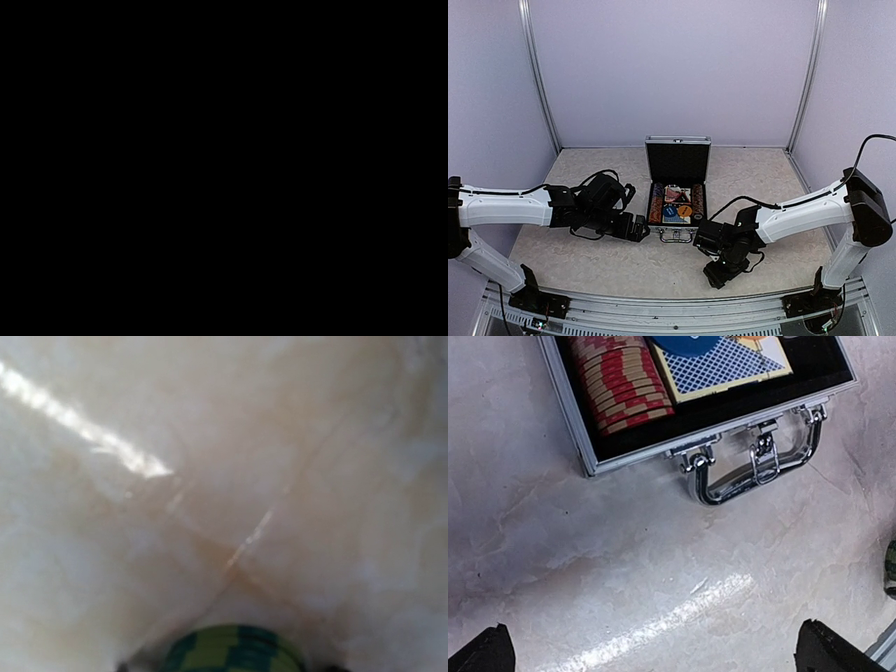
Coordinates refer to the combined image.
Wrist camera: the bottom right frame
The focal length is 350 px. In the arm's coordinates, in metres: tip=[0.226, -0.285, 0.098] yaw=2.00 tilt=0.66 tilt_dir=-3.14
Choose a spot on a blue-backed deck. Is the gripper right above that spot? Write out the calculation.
Blue-backed deck: at (726, 364)
Going straight down, the gripper lands at: (601, 592)
Offset right in the image: about 0.069 m
Offset up in the image: about 0.128 m
Image right, in the arm's axes = (cos(yaw), sin(yaw)) = (cos(2.00), sin(2.00)) = (-0.416, 0.909)
Image up, in the arm's axes = (-sin(yaw), cos(yaw)) = (-0.909, -0.416)
Move = offset right * image right + offset up * image up = 0.069 * (-0.416, 0.909) + 0.128 * (-0.909, -0.416) = (-0.145, 0.009) m
Target = tip + move = (0.226, -0.285) + (-0.145, 0.009) = (0.081, -0.276) m
Length of the move = sqrt((-0.145)^2 + 0.009^2) = 0.145 m
Lined up (within 0.02 m)? 0.145 >= 0.02, so no
